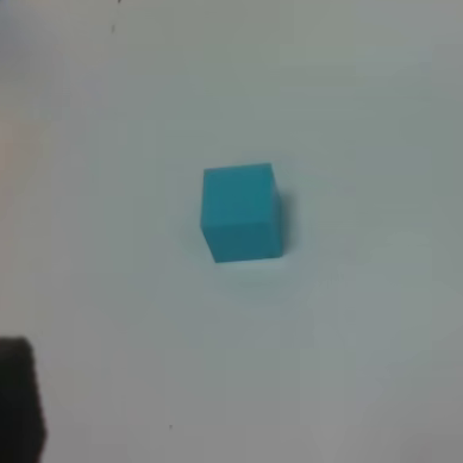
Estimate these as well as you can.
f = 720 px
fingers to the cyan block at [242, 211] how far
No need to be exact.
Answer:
~27 cm
